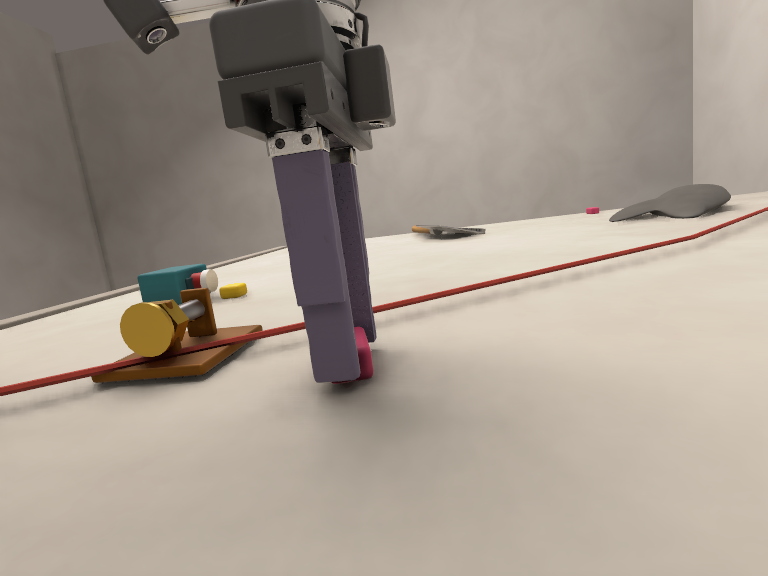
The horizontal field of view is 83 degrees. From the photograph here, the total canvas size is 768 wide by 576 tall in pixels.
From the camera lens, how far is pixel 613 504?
0.128m

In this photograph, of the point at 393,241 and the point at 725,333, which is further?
the point at 393,241

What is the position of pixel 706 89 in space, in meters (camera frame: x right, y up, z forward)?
(1.711, 1.053, 2.292)

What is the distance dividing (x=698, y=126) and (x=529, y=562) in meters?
3.006

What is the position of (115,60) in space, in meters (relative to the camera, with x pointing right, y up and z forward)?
(-2.184, 1.851, 3.514)

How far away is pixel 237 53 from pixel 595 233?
81.3cm

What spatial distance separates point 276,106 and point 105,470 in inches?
6.72

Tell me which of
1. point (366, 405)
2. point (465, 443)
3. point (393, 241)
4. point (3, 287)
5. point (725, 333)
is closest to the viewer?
point (465, 443)

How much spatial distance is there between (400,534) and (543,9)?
375.5cm

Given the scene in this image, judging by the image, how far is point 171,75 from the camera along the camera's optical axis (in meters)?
3.481

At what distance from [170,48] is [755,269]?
13.539ft

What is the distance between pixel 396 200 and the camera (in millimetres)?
3445

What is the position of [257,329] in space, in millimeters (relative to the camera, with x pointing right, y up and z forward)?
(-108, -35, 368)

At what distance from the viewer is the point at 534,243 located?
2.636ft

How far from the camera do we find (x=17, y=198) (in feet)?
10.268

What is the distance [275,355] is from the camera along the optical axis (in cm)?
31.6

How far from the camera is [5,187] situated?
3051mm

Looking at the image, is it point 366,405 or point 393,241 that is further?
point 393,241

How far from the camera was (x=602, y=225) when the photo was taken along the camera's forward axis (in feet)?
3.229

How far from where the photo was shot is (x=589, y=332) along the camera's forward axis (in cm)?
28.0

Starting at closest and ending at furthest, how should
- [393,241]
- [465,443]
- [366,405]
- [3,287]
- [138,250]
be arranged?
[465,443] → [366,405] → [393,241] → [3,287] → [138,250]

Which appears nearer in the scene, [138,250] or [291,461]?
[291,461]

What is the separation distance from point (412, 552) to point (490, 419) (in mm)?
78
